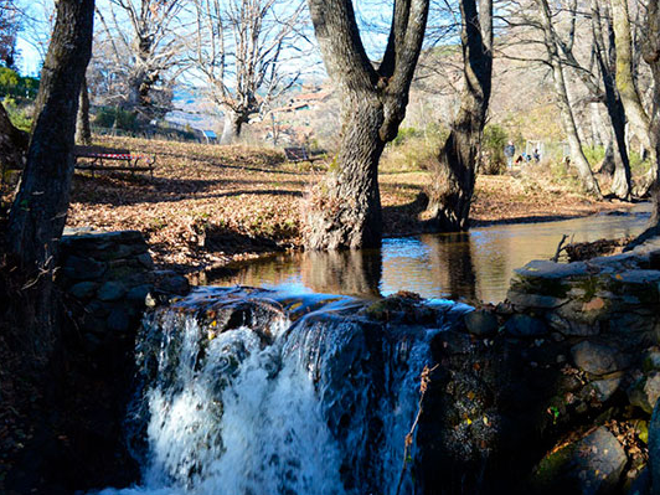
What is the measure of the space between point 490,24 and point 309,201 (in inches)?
259

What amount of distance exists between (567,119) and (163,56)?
18.2 meters

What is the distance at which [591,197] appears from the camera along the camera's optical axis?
20.5 m

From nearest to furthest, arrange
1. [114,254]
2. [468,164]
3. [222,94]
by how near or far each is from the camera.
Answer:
[114,254]
[468,164]
[222,94]

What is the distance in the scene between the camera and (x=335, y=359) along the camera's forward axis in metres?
5.80

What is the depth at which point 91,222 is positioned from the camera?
36.1 ft

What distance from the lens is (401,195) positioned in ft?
55.8

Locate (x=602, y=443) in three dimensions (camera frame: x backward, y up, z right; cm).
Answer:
(-486, -147, 204)

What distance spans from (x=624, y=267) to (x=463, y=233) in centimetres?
812

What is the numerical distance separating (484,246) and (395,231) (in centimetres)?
290

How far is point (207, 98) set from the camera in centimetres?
3508

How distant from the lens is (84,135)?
2102 cm

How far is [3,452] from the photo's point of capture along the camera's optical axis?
17.8 ft

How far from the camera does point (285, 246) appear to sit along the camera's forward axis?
12.3m

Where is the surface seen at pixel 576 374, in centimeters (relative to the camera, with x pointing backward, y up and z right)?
(-518, -101, 196)

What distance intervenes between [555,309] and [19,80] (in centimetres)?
3303

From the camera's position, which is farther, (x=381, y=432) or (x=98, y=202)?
(x=98, y=202)

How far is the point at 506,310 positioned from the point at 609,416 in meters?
1.15

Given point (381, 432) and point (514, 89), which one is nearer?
point (381, 432)

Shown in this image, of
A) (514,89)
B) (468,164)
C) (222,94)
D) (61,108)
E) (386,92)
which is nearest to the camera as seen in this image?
(61,108)

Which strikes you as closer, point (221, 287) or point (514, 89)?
point (221, 287)

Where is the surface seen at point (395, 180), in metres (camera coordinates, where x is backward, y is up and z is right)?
(-20.76, 2.11, 2.05)

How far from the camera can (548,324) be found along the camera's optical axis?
5.33 m
